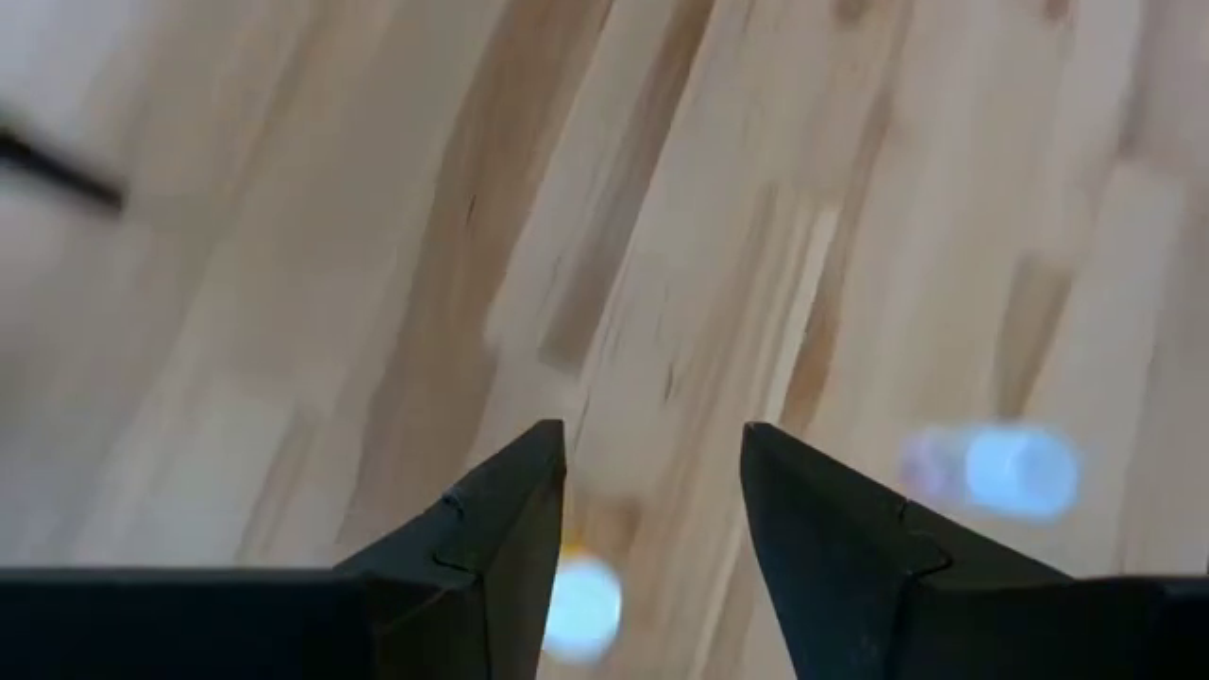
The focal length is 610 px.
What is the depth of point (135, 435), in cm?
23.0
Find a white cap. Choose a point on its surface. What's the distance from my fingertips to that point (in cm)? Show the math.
Where the fingertips would meet: at (665, 452), depth ≈ 11.0 cm
White cap: at (1022, 463), depth ≈ 22.0 cm
Forward = object depth − fingertip depth = 22.0 − 11.0 = 11.0 cm
Right of the fingertips ≈ 14.0 cm
Down from the fingertips ≈ 2.4 cm
Straight-line distance = √(forward² + right² + down²) = √(11.0² + 14.0² + 2.4²) = 18.0 cm
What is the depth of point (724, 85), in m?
0.286
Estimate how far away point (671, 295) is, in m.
0.270
